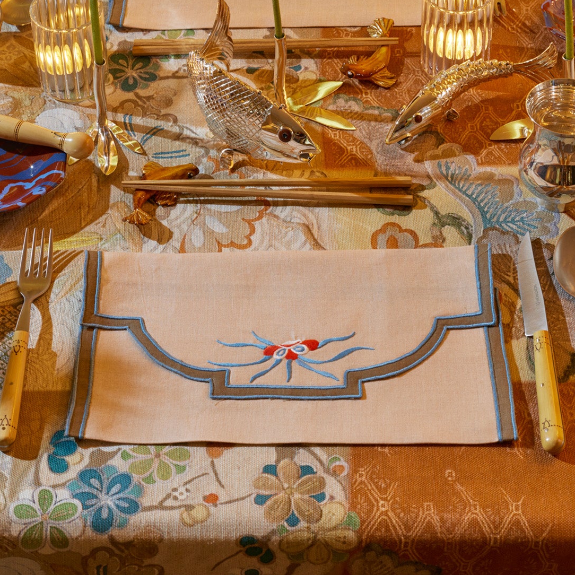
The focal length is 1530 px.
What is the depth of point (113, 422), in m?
1.168
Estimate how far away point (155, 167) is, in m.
1.365
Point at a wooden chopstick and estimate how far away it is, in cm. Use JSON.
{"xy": [281, 194], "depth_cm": 134.8}
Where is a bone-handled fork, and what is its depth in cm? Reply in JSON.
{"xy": [20, 337], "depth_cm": 121.3}
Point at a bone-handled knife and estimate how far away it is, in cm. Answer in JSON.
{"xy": [539, 348], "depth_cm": 120.8}
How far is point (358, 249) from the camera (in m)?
1.304
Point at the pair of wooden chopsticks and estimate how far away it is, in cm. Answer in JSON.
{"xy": [293, 189], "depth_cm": 135.2}
